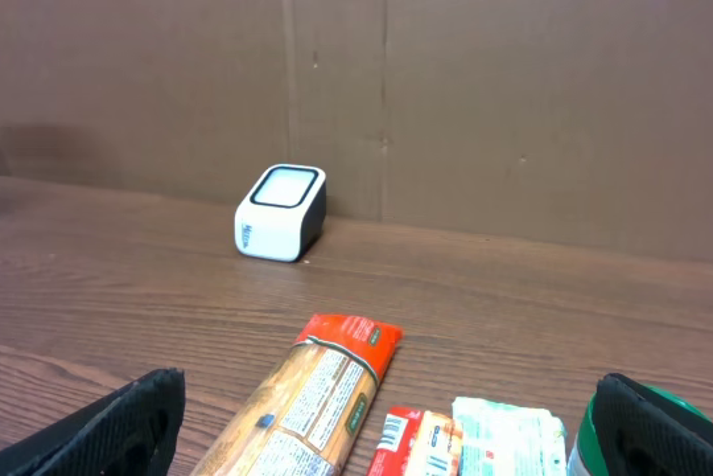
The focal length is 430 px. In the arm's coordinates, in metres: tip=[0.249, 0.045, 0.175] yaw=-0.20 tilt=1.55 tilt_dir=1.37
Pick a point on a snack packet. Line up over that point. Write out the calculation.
Snack packet: at (293, 429)
Where the gripper would land: below the image
Error right in the image ≈ -0.056 m
Error up in the image ≈ 0.114 m
Image right, in the arm's axes = (cos(yaw), sin(yaw)) = (cos(-0.20), sin(-0.20)) = (0.980, -0.199)
Image up, in the arm's axes = (-sin(yaw), cos(yaw)) = (0.199, 0.980)
Move = error right × image right + error up × image up = -0.056 × (0.980, -0.199) + 0.114 × (0.199, 0.980) = (-0.032, 0.123) m
Goal = tip + move = (0.249, 0.045) + (-0.032, 0.123) = (0.217, 0.168) m
Length of the move = √((-0.032)² + 0.123²) = 0.127 m
Lined up already (within 0.02 m)? 0.127 ≥ 0.02, so no
